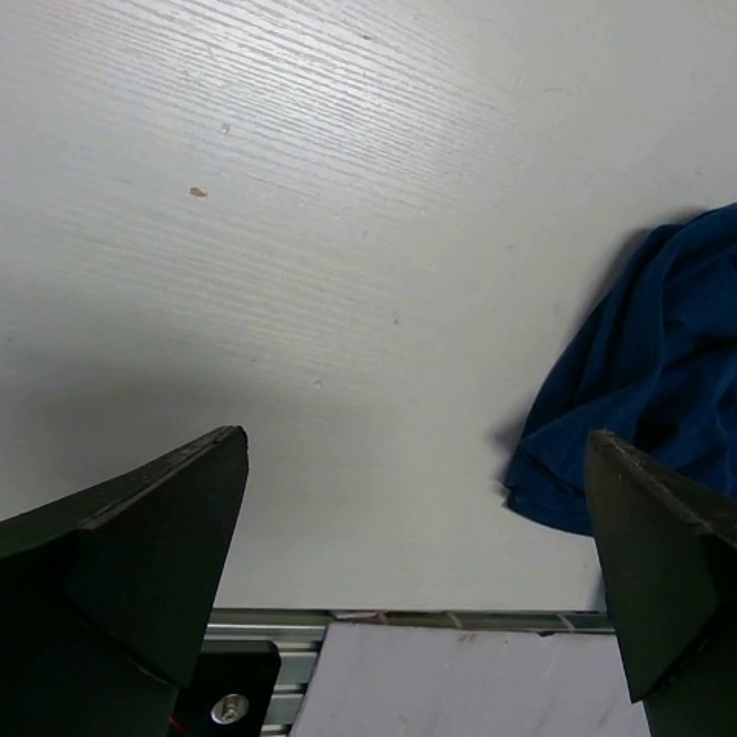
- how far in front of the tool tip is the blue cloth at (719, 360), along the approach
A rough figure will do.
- Around 14 cm forward.
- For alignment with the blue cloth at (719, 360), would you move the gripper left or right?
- It's right for the blue cloth at (719, 360).
